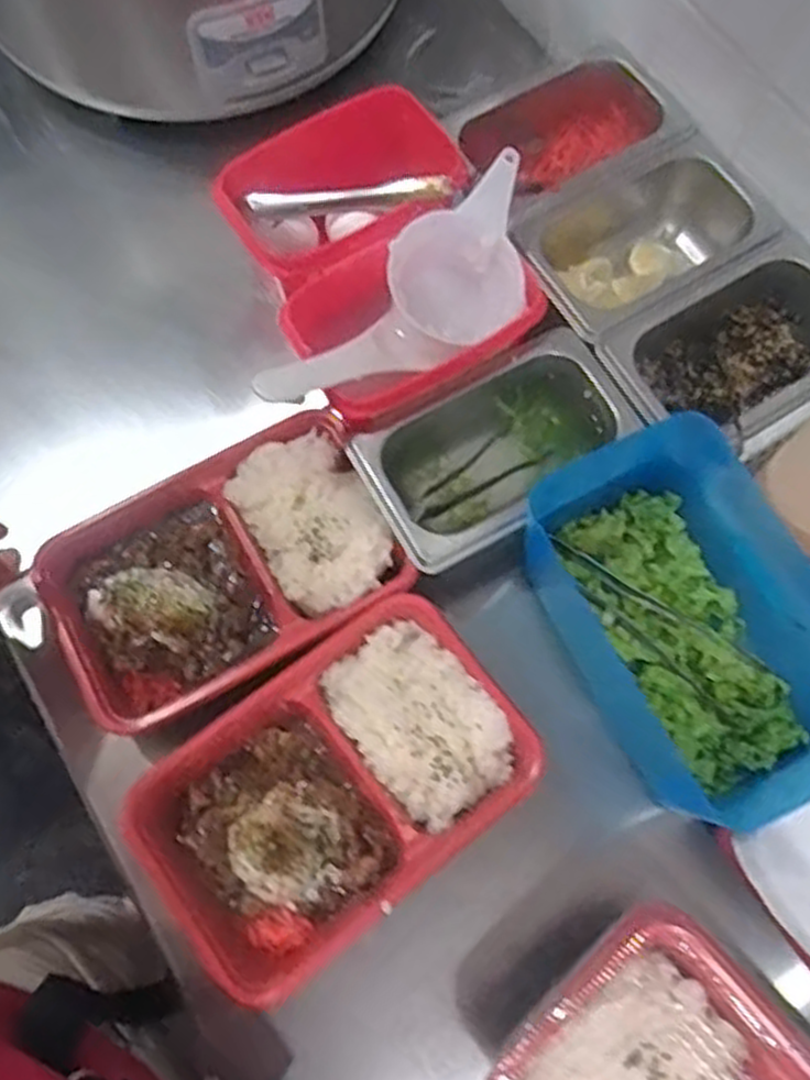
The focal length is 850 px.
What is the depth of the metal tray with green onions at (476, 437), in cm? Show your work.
Edges: (381, 512), (615, 384)
True size ≈ 18.0 cm
Size in pixels = sqrt((615 - 381)^2 + (512 - 384)^2) = 267 px
Depth = focal length * true size / size in pixels = 850 * 18.0 / 267 = 57.3 cm
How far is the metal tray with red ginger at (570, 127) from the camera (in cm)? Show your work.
Edges: (470, 166), (649, 86)
True size ≈ 14.8 cm
Size in pixels = sqrt((649 - 470)^2 + (166 - 86)^2) = 196 px
Depth = focal length * true size / size in pixels = 850 * 14.8 / 196 = 64.2 cm
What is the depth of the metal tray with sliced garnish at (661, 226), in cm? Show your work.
Edges: (543, 286), (737, 174)
True size ≈ 16.2 cm
Size in pixels = sqrt((737 - 543)^2 + (286 - 174)^2) = 224 px
Depth = focal length * true size / size in pixels = 850 * 16.2 / 224 = 61.5 cm
